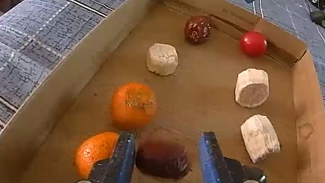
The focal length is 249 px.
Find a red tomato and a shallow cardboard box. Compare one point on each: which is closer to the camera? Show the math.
Red tomato: at (252, 44), depth ≈ 26.8 cm
Shallow cardboard box: at (306, 93), depth ≈ 23.8 cm
Compare the depths: 23.8 < 26.8
Closer: shallow cardboard box
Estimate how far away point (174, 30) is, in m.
0.267
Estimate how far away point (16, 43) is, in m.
0.185
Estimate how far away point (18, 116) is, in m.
0.114
